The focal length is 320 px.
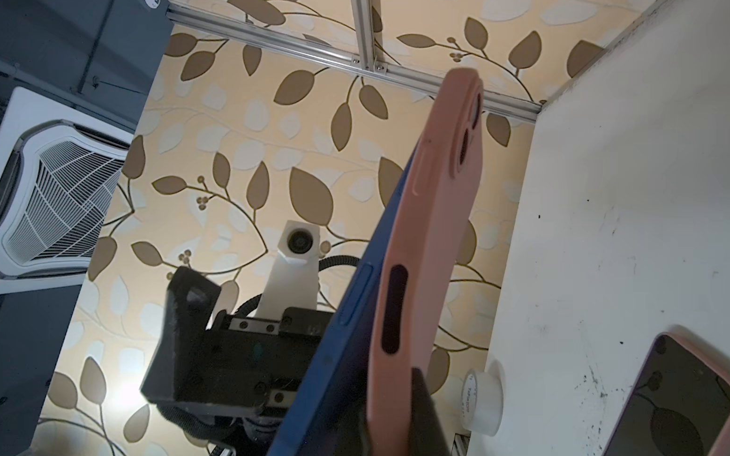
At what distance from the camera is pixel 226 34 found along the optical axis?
2.668 feet

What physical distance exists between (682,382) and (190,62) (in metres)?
1.047

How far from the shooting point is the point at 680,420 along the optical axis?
22.6 cm

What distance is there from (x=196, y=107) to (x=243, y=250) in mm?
365

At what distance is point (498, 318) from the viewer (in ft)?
2.123

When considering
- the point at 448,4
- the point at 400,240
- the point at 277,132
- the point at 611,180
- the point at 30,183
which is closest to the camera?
the point at 400,240

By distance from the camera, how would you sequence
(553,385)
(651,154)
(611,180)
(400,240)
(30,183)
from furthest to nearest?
(30,183) > (553,385) > (611,180) > (651,154) > (400,240)

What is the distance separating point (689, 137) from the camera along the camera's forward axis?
0.900 feet

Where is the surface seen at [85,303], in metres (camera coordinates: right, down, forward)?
(-0.654, 0.163, 0.810)

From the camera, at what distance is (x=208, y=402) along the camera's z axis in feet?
0.678

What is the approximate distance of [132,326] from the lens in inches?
31.44

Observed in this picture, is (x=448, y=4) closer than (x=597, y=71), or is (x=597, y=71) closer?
(x=597, y=71)

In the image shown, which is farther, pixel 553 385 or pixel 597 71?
pixel 597 71

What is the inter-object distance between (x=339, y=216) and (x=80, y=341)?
2.161 ft

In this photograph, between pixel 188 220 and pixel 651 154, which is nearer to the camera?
pixel 651 154

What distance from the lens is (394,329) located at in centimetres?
8.0

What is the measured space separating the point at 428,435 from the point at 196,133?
0.902 meters

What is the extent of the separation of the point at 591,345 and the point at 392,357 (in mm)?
386

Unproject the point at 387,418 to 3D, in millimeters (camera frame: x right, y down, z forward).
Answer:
(6, 40, 73)

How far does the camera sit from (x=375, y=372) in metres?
0.076

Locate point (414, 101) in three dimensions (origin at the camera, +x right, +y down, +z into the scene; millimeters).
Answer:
(128, -301, 777)

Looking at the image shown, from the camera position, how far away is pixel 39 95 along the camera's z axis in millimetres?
1647

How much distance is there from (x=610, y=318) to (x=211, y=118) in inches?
34.87
